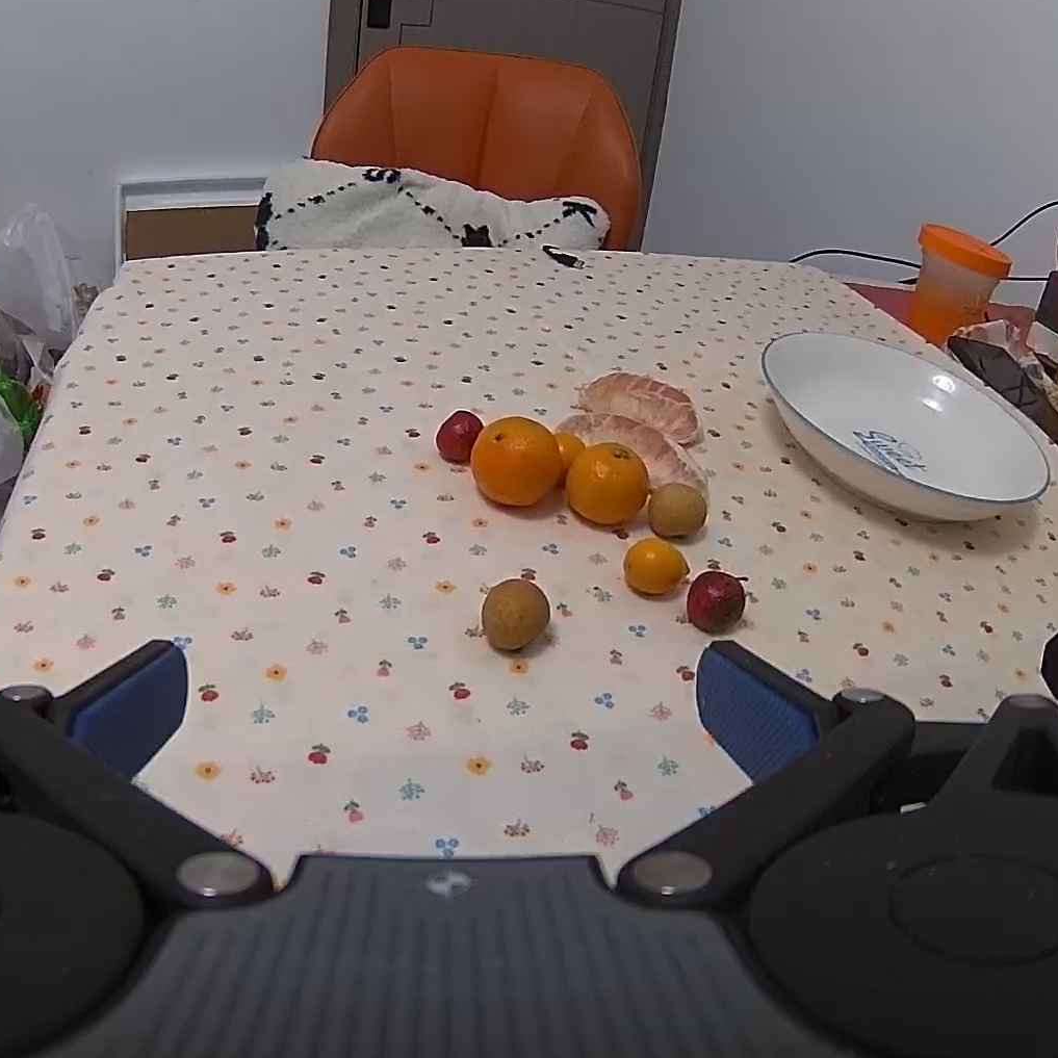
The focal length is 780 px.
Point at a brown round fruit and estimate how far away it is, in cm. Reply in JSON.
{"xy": [514, 612], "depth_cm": 28.2}
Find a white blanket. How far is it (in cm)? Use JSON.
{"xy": [317, 203], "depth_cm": 98.2}
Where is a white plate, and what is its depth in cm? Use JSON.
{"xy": [901, 429], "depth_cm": 46.3}
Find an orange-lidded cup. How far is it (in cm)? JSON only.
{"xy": [959, 278], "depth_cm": 60.7}
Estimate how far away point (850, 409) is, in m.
0.479
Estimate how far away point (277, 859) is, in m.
0.208
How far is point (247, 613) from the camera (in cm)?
29.2
